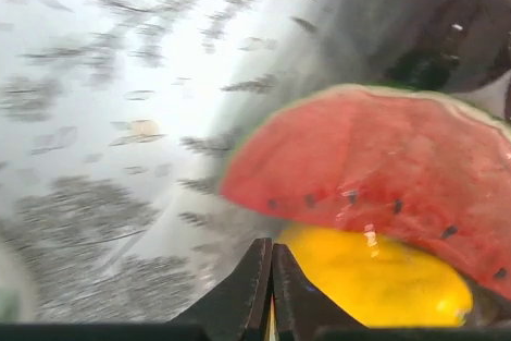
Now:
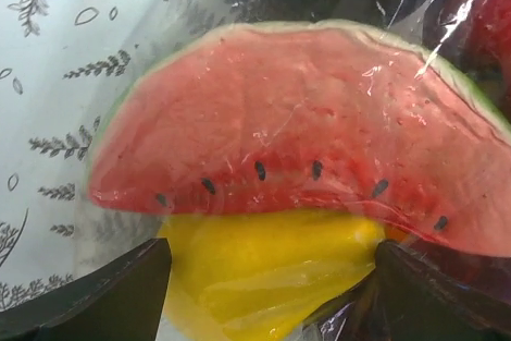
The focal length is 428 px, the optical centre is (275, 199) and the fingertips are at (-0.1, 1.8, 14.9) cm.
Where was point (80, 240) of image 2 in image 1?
[205, 228]
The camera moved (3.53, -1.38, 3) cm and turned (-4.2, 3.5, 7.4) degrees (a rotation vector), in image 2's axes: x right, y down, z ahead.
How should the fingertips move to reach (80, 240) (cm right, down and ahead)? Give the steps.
Same point in image 1: (205, 228)
Lens distortion: small
With the camera's turn undone = (205, 228) rotated by (4.2, -3.5, -7.4) degrees = (181, 207)
Shift in x = 181 - 80 = 101 px
Pixels from centre = 181 - 275 = -94 px
Depth = (focal length × move right - pixels from centre × move ahead) / shift = (428 × 3.53 - (-94) × 3) / 101 = (1510.84 - (-282)) / 101 = 1792.84 / 101 = 17.8 cm
Right of the camera = (x - centre x) × depth / focal length = (80 - 275) × 17.8 / 428 = -8.1 cm
Down from the camera = (y - centre y) × depth / focal length = (240 - 199) × 17.8 / 428 = 1.7 cm
From the fingertips = (right, down, depth) - fingertips = (-8.1, 1.7, 17.8) - (-0.1, 1.8, 14.9) = (-8.0, -0.1, 2.9) cm
Between the fingers? no
